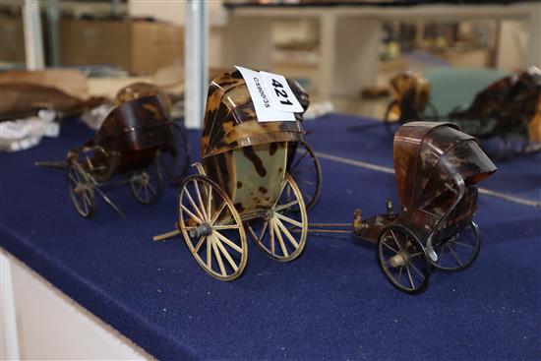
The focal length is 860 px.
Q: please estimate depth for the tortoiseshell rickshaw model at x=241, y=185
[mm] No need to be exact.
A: 525 millimeters
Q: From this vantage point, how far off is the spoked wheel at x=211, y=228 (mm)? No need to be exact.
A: 528 millimeters
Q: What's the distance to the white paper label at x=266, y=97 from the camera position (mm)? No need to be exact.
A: 509 millimeters
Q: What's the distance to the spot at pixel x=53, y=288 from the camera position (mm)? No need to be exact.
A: 572 millimeters
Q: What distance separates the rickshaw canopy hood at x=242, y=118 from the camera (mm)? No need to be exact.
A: 501 millimeters
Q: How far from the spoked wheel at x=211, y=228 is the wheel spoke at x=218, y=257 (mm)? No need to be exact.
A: 18 millimeters
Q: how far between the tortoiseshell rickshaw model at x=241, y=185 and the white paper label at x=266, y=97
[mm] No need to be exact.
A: 56 millimeters
